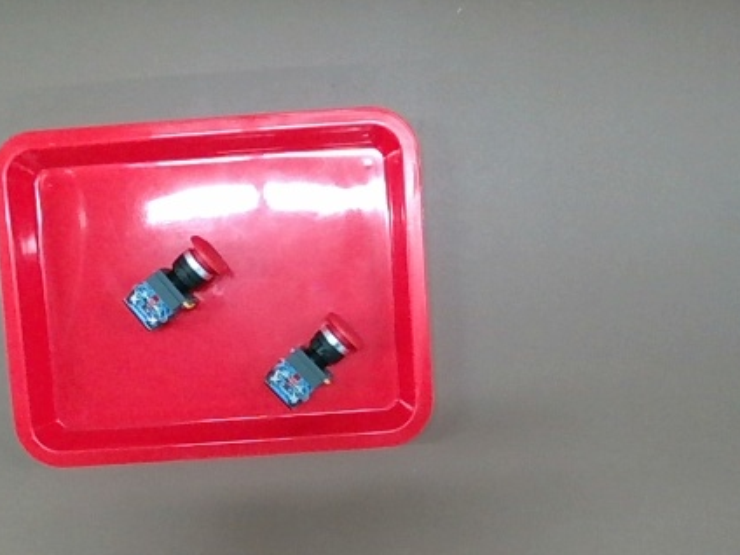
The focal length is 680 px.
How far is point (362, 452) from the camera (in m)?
0.564
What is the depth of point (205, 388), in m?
0.558
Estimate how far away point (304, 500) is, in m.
0.567
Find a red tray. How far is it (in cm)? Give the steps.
Location: (306, 199)
Opposite edges: (2, 300), (423, 274)
Size in pixels = sqrt((423 - 2)^2 + (300 - 274)^2) = 422 px
Physical size: about 33.0 cm
Depth = focal length * physical size / size in pixels = 680 * 33.0 / 422 = 53.2 cm
